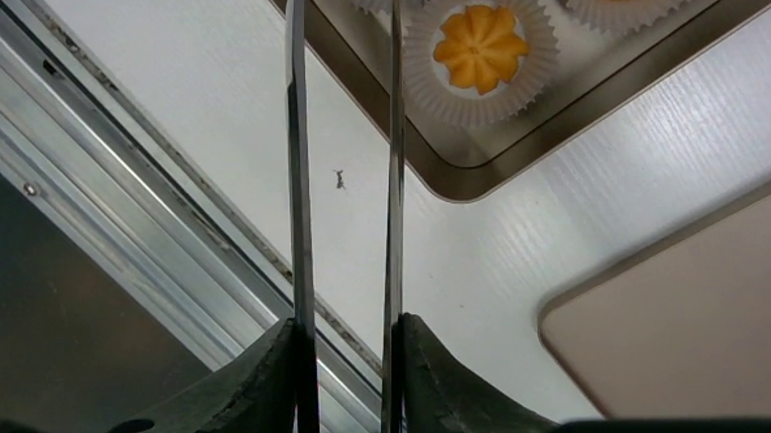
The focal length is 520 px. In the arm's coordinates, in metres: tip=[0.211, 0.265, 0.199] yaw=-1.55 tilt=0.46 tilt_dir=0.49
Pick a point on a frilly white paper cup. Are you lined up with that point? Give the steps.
Frilly white paper cup: at (461, 106)
Where the gripper would land: (425, 161)
Gap right in the image ≈ 0.020 m
Gap up in the image ≈ 0.036 m
Image right, in the arm's axes = (cos(yaw), sin(yaw)) = (cos(-1.55), sin(-1.55)) = (0.021, -1.000)
Image up, in the arm's axes = (-sin(yaw), cos(yaw)) = (1.000, 0.021)
Move = gap right · image right + gap up · image up = 0.020 · (0.021, -1.000) + 0.036 · (1.000, 0.021) = (0.036, -0.019) m
New position = tip + move = (0.211, 0.265) + (0.036, -0.019) = (0.247, 0.246) m
Length of the move = √(0.036² + (-0.019)²) = 0.041 m
Lined up (within 0.02 m)? 0.041 ≥ 0.02, so no
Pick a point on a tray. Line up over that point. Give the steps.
Tray: at (605, 69)
Where the gripper would land: (425, 161)
Gap right in the image ≈ 0.088 m
Gap up in the image ≈ 0.052 m
Image right, in the arm's axes = (cos(yaw), sin(yaw)) = (cos(-1.55), sin(-1.55)) = (0.021, -1.000)
Image up, in the arm's axes = (-sin(yaw), cos(yaw)) = (1.000, 0.021)
Move = gap right · image right + gap up · image up = 0.088 · (0.021, -1.000) + 0.052 · (1.000, 0.021) = (0.054, -0.087) m
New position = tip + move = (0.211, 0.265) + (0.054, -0.087) = (0.265, 0.178) m
Length of the move = √(0.054² + (-0.087)²) = 0.102 m
Lined up before the move (within 0.02 m)? 0.102 ≥ 0.02, so no
